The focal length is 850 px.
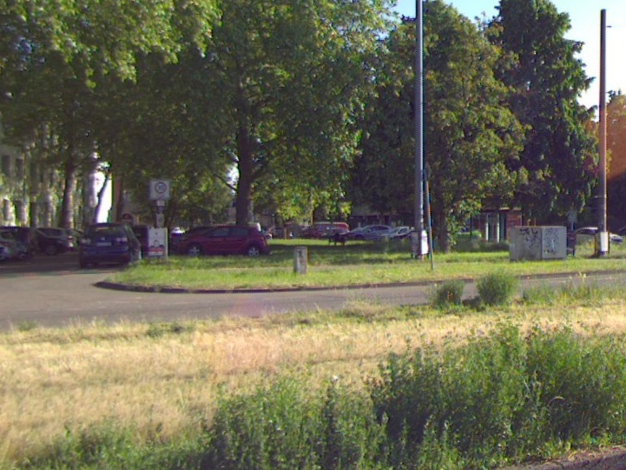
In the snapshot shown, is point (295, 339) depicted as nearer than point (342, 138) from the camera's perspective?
Yes

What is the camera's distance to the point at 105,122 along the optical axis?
2093 inches

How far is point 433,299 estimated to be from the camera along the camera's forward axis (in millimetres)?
13609

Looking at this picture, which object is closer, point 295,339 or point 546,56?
point 295,339

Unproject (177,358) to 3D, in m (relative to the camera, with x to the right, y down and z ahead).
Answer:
(-1.24, 1.13, 8.60)

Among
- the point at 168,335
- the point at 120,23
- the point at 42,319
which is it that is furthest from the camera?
the point at 120,23

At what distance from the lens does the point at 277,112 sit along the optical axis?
4907 cm

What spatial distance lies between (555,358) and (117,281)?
58.5ft

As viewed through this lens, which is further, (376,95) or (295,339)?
(376,95)

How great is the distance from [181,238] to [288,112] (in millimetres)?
7874

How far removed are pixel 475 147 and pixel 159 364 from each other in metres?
30.1

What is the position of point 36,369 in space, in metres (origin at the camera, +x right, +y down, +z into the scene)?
(-2.40, 1.15, 8.30)

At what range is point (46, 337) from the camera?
34.9ft

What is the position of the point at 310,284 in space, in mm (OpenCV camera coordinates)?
(5, 1098, 20296)

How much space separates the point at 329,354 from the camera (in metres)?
8.74

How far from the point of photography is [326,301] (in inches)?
604

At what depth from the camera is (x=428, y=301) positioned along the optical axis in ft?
44.4

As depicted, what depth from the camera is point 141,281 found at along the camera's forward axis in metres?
21.5

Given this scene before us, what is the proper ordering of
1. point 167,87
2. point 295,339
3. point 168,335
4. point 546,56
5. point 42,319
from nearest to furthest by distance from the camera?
point 295,339 < point 168,335 < point 42,319 < point 167,87 < point 546,56

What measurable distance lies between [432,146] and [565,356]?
3304 centimetres

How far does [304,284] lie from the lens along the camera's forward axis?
20400 millimetres

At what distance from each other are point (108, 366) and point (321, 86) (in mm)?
35625

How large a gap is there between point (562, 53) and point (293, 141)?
18.4m
